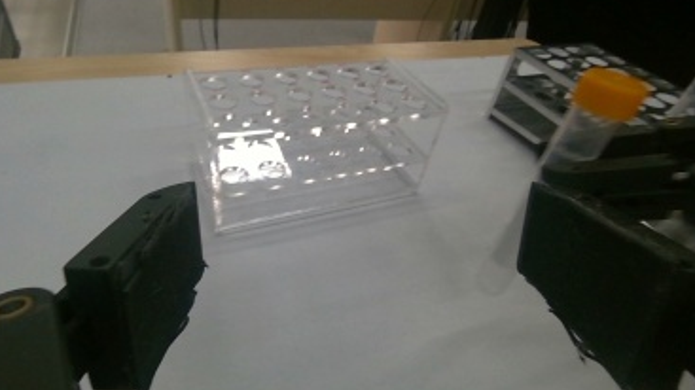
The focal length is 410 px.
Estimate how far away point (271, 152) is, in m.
0.237
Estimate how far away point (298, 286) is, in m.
0.232
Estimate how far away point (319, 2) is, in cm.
156.7
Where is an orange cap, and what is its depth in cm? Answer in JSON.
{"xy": [612, 93], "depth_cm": 13.2}
